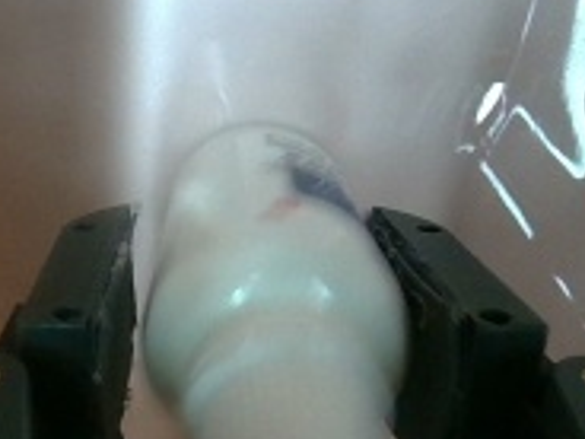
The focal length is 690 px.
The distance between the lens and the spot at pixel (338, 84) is 4.3in.
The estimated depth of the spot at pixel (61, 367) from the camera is 2.8in.
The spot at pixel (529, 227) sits 5.2in from the camera.
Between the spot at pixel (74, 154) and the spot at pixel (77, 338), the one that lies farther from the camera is the spot at pixel (74, 154).
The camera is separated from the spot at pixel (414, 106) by 4.7in.
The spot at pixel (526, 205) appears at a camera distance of 5.1in.
